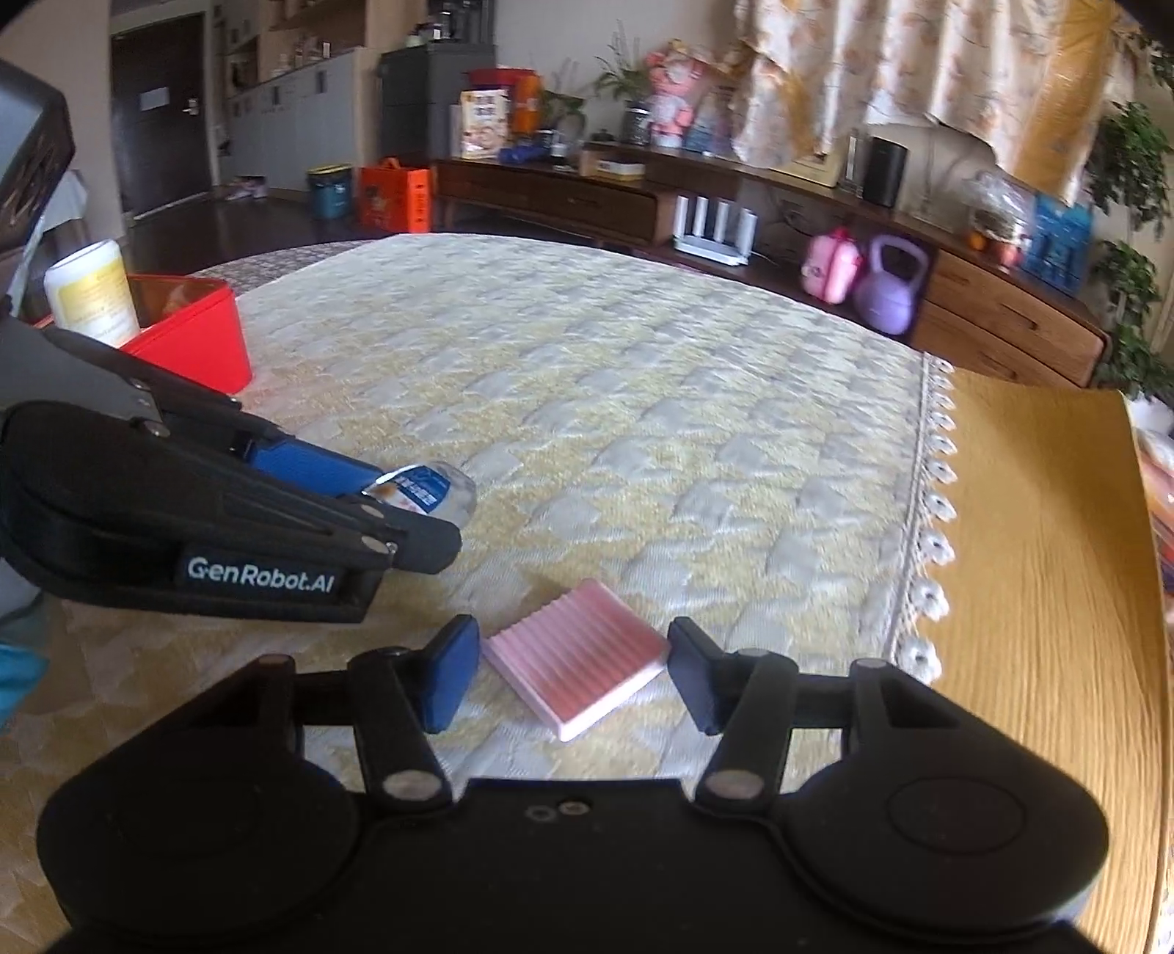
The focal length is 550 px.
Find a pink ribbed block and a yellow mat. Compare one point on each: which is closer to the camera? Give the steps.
Pink ribbed block: at (580, 665), depth: about 13.3 cm
Yellow mat: at (1043, 588), depth: about 19.1 cm
Compare the depths: 13.3 < 19.1
Closer to the camera: pink ribbed block
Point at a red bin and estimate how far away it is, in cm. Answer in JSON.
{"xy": [195, 338], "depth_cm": 22.7}
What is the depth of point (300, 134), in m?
2.530
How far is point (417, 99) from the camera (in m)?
1.827
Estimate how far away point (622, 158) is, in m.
1.569
